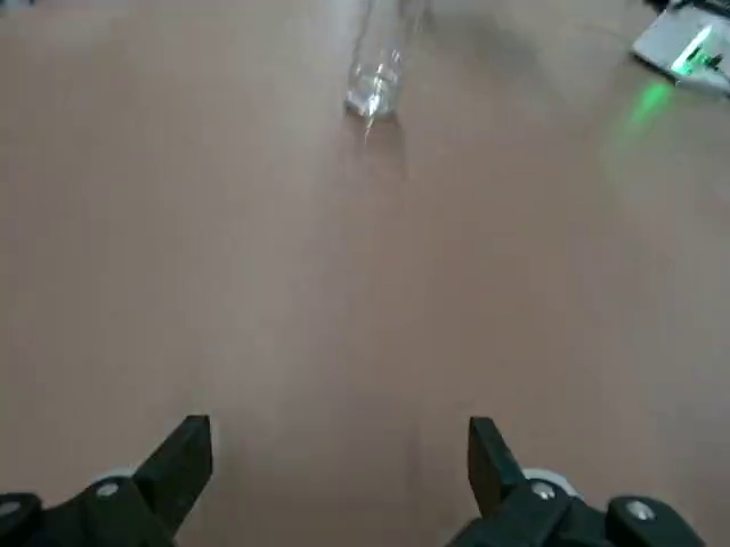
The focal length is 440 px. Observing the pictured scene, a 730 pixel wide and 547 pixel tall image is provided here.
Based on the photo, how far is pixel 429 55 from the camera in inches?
24.75

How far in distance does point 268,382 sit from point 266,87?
1.119 feet

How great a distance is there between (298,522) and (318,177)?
0.898 ft

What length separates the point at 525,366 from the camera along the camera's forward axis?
1.021ft

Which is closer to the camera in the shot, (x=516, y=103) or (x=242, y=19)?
(x=242, y=19)

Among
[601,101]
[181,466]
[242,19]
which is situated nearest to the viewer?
[181,466]

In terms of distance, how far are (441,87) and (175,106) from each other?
1.093 ft

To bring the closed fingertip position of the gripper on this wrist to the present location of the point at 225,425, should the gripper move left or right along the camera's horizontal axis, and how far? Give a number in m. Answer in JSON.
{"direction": "left", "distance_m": 0.067}

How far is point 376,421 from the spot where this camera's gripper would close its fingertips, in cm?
10.7

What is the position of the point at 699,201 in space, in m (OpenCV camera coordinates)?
(0.414, -0.098, 0.545)

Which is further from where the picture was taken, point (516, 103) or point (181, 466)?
point (516, 103)

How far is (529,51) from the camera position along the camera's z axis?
742 millimetres

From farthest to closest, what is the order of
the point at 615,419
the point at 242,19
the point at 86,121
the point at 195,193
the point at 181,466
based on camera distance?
1. the point at 242,19
2. the point at 86,121
3. the point at 195,193
4. the point at 615,419
5. the point at 181,466

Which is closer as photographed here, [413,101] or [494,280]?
[494,280]

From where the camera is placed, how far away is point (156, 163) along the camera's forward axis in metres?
0.350

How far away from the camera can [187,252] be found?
0.302 m

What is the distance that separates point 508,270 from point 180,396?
10.48 inches

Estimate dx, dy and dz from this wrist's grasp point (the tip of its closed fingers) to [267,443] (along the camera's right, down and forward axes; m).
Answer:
(-0.044, 0.036, 0.078)

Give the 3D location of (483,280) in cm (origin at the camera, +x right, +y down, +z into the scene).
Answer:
(9.4, 0.1, 35.7)

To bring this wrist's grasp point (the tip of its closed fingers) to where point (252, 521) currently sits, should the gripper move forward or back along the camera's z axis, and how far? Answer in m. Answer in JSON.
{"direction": "forward", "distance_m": 0.053}

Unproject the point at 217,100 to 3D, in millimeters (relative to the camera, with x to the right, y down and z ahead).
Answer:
(-146, -174, 428)

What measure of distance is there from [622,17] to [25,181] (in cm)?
125.7

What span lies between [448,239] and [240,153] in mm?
196

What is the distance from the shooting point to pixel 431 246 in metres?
0.368

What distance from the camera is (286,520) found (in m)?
0.212

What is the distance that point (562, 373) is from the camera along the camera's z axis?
1.033ft

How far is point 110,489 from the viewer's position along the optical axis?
0.096m
